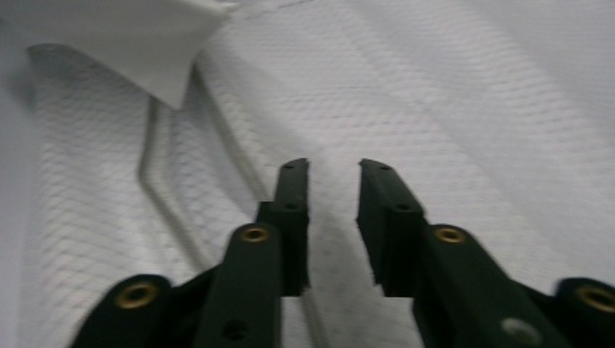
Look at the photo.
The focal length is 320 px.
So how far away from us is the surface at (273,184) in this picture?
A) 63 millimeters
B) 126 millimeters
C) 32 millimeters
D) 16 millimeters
B)
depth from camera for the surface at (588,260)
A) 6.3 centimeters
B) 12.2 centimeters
B)
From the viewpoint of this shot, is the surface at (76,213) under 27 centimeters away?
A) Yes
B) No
A)
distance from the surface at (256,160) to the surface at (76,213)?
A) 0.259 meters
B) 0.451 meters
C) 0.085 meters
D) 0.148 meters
C)
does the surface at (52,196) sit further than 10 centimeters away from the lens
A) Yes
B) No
A)
